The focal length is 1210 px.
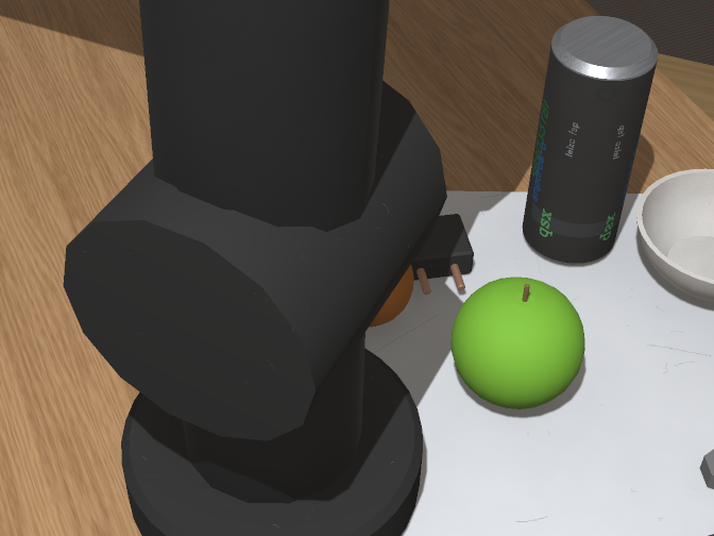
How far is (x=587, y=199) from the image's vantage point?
25.20 inches

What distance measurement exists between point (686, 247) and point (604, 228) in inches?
2.36

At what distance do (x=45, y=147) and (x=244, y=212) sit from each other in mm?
380

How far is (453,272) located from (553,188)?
70 mm

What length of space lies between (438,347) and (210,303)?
0.244 meters

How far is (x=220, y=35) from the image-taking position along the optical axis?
0.353 metres

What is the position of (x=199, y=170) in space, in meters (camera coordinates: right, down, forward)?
(-0.051, -0.032, 0.396)

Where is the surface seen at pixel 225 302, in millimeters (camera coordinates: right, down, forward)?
(-44, 12, 406)

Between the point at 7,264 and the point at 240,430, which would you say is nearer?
the point at 240,430

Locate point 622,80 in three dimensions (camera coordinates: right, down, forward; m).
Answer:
(0.129, -0.091, 0.587)

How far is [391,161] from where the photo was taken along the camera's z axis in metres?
0.450

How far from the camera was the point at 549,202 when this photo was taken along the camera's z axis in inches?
25.65

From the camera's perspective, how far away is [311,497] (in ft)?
1.722

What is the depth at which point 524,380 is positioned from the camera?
0.569m

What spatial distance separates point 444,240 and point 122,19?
0.319 metres

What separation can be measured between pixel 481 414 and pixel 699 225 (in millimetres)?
189

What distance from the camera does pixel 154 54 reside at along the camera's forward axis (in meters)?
0.379

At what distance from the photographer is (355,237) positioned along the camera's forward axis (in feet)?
1.404

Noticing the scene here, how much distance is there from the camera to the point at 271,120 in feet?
1.228
